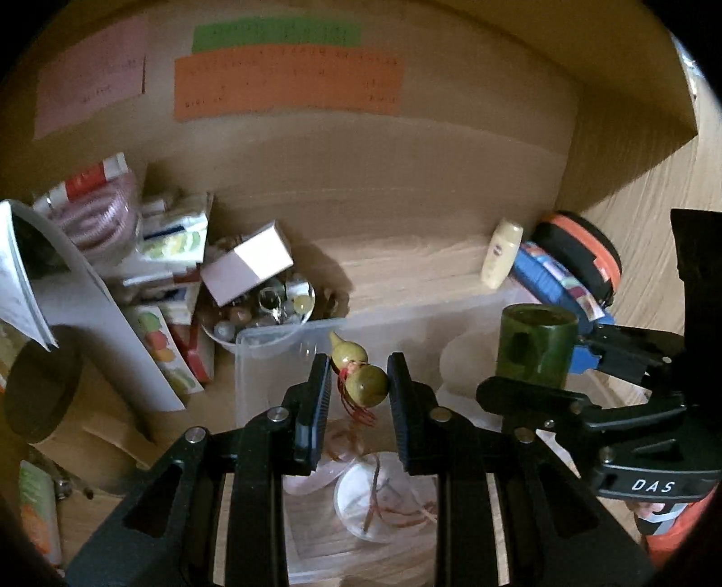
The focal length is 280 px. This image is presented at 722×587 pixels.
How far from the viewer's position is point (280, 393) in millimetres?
224

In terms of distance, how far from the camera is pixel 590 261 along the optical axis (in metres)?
0.27

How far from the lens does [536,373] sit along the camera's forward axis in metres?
0.10

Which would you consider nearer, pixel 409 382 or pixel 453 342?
pixel 409 382

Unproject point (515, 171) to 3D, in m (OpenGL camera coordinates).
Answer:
(0.210, 0.166, -0.310)

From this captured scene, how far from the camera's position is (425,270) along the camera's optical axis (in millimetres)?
364

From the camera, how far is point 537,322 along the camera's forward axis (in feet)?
0.34

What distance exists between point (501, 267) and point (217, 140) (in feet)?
1.21

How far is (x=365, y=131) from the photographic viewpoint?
23.0 cm

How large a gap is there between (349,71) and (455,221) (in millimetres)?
221

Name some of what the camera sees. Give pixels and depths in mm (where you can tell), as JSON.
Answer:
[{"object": "gourd charm", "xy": [363, 384], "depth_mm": 106}, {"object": "clear plastic bin", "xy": [289, 334]}, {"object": "bottle", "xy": [535, 346], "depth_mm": 101}]

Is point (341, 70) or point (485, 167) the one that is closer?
point (341, 70)

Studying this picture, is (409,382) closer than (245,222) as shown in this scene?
Yes

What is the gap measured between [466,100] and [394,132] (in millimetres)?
97

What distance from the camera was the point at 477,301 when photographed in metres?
0.23

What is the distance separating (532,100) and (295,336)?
0.39 metres

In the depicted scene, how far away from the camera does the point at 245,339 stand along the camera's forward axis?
0.18 m

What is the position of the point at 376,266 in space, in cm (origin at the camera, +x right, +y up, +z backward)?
(1.9, 3.2, -33.3)
